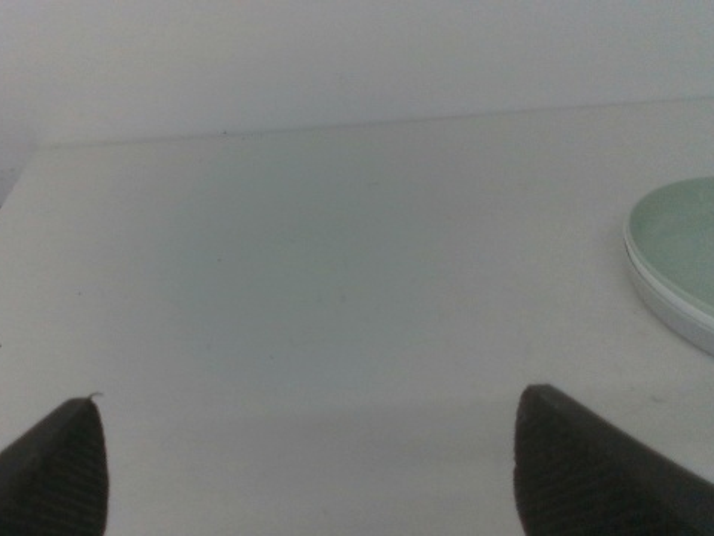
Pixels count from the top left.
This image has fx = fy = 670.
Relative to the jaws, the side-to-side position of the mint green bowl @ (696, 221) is 252 mm right.
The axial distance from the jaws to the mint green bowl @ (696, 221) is 301 mm.
